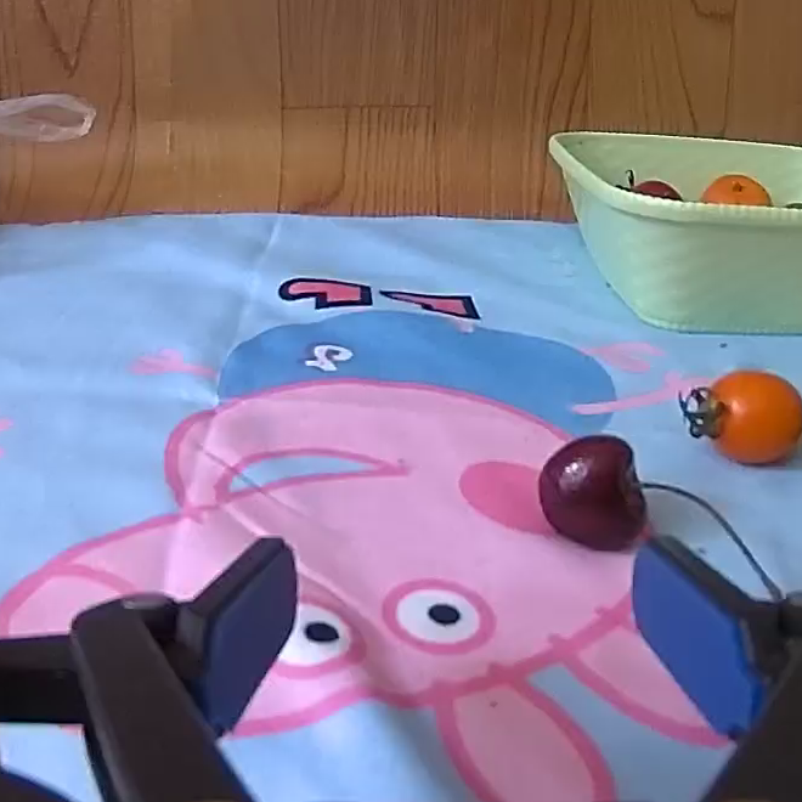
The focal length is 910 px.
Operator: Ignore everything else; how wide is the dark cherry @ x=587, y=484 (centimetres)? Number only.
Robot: 2.4
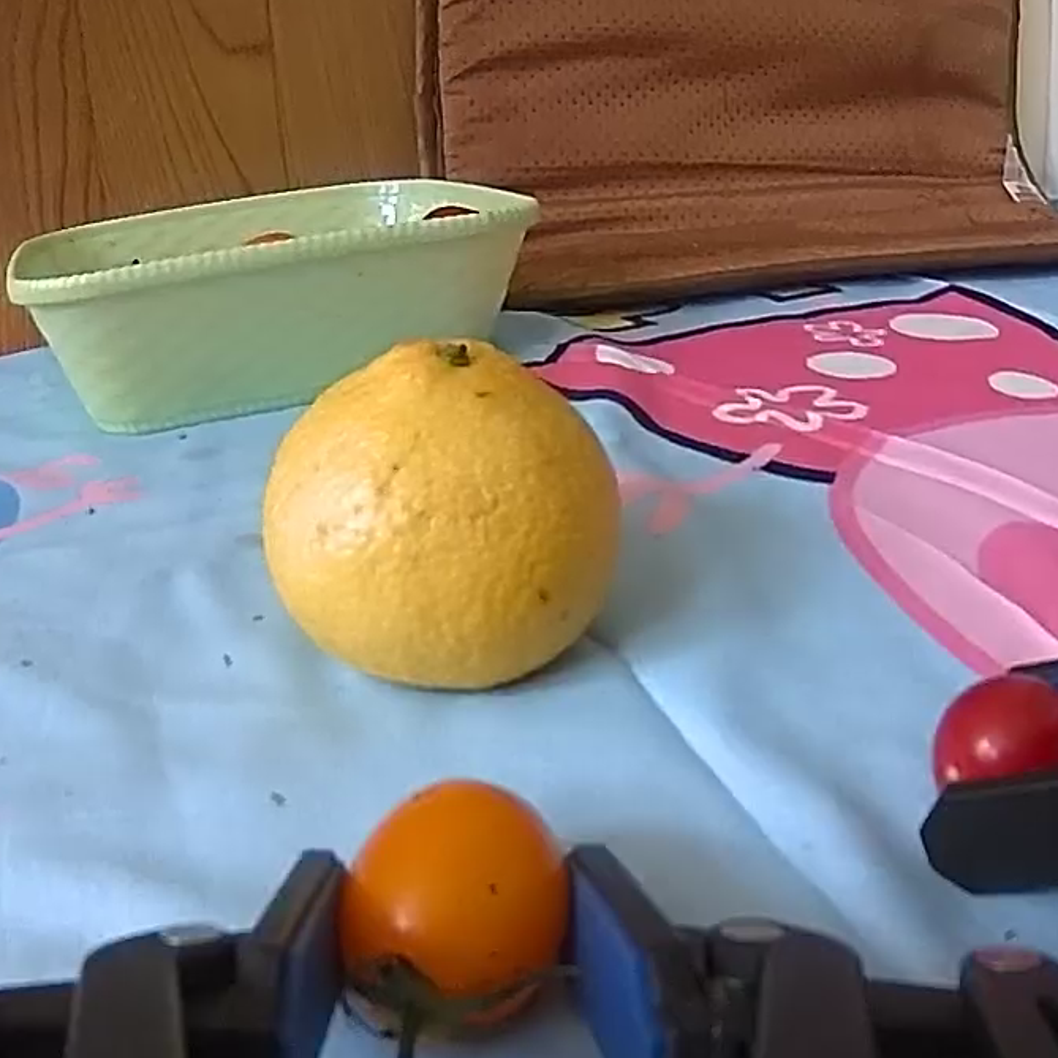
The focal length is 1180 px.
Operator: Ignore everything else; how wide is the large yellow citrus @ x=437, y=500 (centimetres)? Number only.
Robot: 6.3
